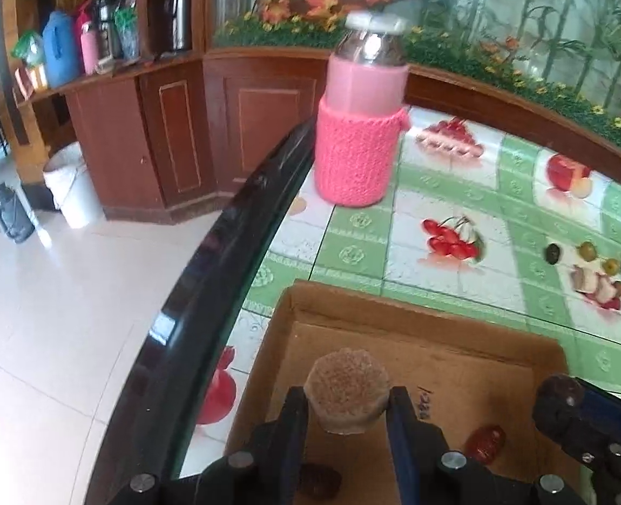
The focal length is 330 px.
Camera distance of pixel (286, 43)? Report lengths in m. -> 0.975 m
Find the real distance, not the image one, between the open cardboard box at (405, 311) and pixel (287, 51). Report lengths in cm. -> 105.2 cm
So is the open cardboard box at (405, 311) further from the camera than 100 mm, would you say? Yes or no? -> Yes
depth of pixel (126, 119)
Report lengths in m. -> 1.045 m
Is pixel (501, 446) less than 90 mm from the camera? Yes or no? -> No
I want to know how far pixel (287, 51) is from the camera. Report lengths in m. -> 0.959 m
